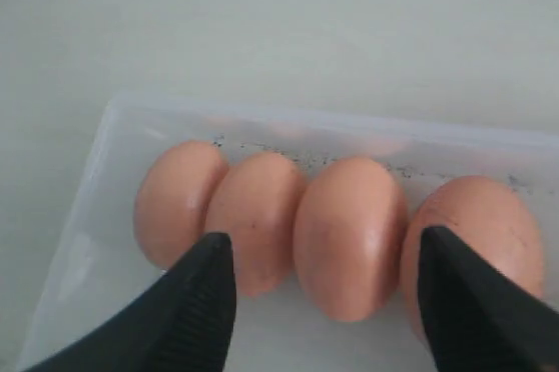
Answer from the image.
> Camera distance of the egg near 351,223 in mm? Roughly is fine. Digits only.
165
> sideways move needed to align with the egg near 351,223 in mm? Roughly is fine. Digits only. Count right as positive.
10
